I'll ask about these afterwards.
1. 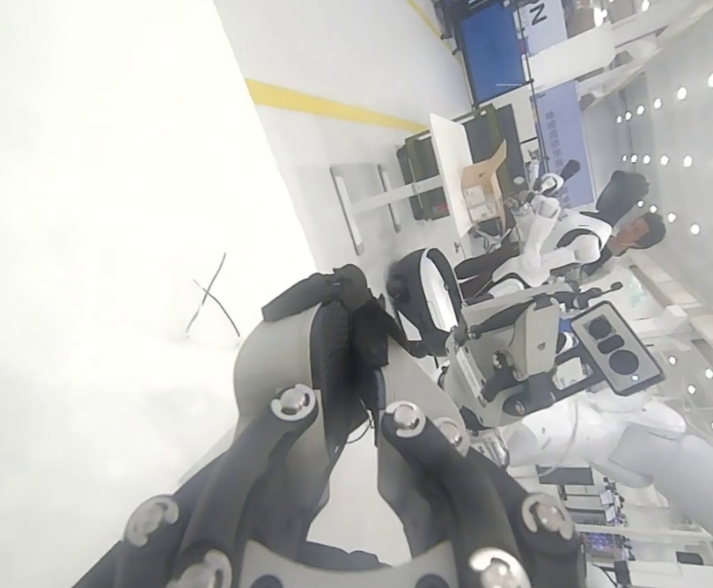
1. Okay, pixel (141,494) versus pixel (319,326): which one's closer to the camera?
pixel (319,326)
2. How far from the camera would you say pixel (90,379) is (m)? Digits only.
0.321
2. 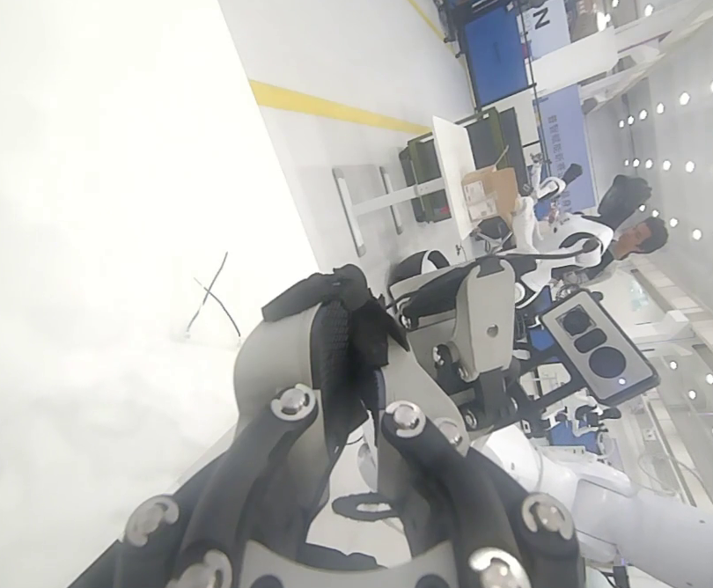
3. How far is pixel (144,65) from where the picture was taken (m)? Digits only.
0.435
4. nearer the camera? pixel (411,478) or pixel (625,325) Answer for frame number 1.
pixel (411,478)
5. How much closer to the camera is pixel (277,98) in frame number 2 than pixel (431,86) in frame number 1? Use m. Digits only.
2.563
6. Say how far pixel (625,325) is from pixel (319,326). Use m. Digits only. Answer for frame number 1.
0.266
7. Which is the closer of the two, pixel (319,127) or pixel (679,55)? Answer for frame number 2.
pixel (319,127)
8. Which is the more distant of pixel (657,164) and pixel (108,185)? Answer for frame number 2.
pixel (657,164)
